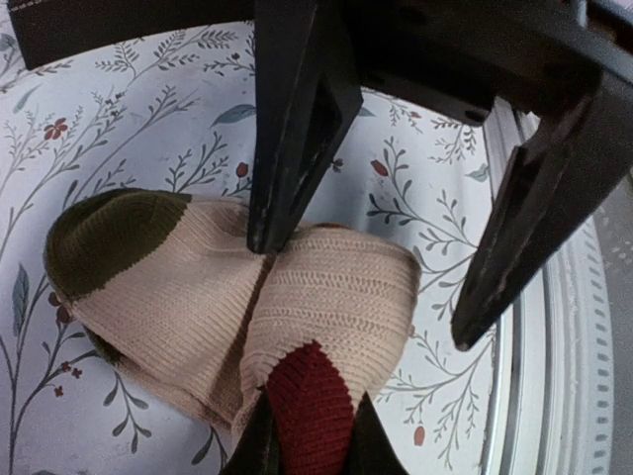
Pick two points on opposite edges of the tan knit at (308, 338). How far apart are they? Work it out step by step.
Physical size ≈ 4.3 cm
Endpoints: (250, 324), (397, 360)
Size in the image = √((397 - 250)² + (360 - 324)²) = 151 px
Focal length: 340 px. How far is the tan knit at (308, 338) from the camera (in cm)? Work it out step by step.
Depth = focal length × physical size / size in the image = 340 × 4.3 / 151 = 9.7 cm
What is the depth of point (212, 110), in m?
0.156
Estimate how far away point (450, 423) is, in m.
0.120
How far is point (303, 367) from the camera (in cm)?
7.5
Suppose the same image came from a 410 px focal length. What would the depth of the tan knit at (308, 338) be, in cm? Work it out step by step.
Depth = focal length × physical size / size in the image = 410 × 4.3 / 151 = 11.7 cm
